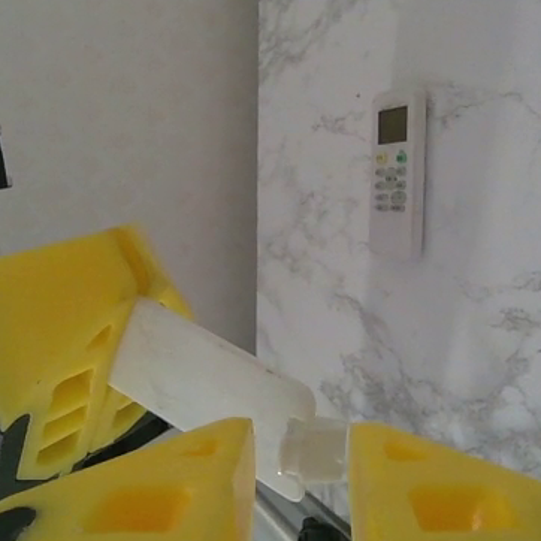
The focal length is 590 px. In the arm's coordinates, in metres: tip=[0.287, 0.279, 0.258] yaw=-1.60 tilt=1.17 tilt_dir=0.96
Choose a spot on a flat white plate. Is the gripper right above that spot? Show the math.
Flat white plate: pixel (202, 366)
Going straight down, the gripper lands at: (323, 445)
Gap right in the image ≈ -0.023 m
Gap up in the image ≈ 0.010 m
Image right, in the arm's axes = (cos(yaw), sin(yaw)) = (cos(-1.60), sin(-1.60)) = (-0.029, -1.000)
Image up, in the arm's axes = (-sin(yaw), cos(yaw)) = (1.000, -0.029)
Move = gap right · image right + gap up · image up = -0.023 · (-0.029, -1.000) + 0.010 · (1.000, -0.029) = (0.011, 0.023) m
New position = tip + move = (0.287, 0.279) + (0.011, 0.023) = (0.298, 0.302) m
Distance to move = √(0.011² + 0.023²) = 0.025 m
Lined up (within 0.02 m)? 0.025 ≥ 0.02, so no
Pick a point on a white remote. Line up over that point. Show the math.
White remote: pixel (398, 172)
Going straight down, the gripper lands at: (323, 445)
Gap right in the image ≈ -0.277 m, ignoring height (the point only appears right of the landing spot because of the viewpoint)
Gap up in the image ≈ 0.107 m
Image right, in the arm's axes = (cos(yaw), sin(yaw)) = (cos(-1.60), sin(-1.60)) = (-0.029, -1.000)
Image up, in the arm's axes = (-sin(yaw), cos(yaw)) = (1.000, -0.029)
Move = gap right · image right + gap up · image up = -0.277 · (-0.029, -1.000) + 0.107 · (1.000, -0.029) = (0.115, 0.274) m
New position = tip + move = (0.287, 0.279) + (0.115, 0.274) = (0.402, 0.553) m
Distance to move = √(0.115² + 0.274²) = 0.297 m
Already lined up (within 0.02 m)? 0.297 ≥ 0.02, so no
